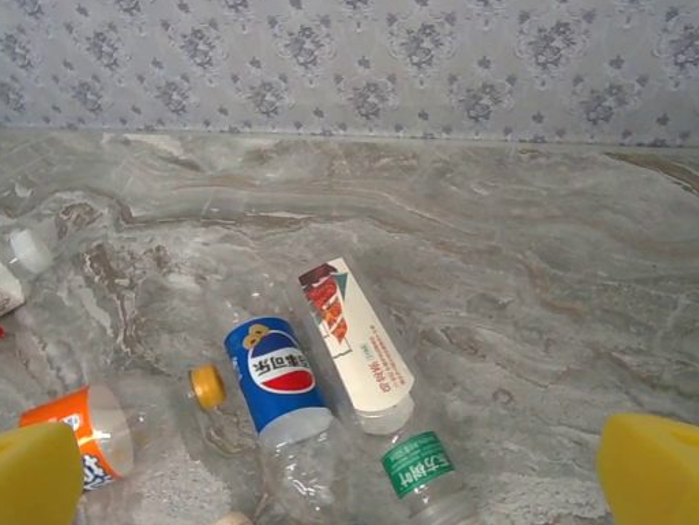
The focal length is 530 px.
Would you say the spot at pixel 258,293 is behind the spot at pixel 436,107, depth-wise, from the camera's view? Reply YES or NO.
NO

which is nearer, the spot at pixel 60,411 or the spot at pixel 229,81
the spot at pixel 60,411

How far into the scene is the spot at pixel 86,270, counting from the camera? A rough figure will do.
0.52 m

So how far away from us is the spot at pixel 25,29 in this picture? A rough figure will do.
0.56 m

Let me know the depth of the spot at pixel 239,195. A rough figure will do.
0.55 m

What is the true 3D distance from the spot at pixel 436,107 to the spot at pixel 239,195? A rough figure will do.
0.23 m

